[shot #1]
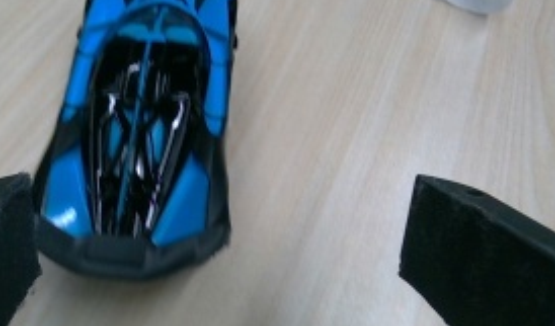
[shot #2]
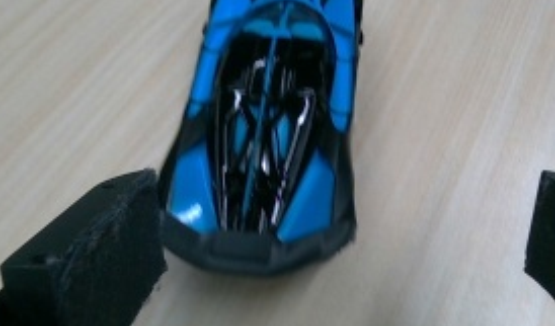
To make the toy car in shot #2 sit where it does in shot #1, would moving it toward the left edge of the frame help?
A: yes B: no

A: yes

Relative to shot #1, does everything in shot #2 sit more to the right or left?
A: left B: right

B: right

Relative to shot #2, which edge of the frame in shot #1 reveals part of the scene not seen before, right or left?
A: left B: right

B: right

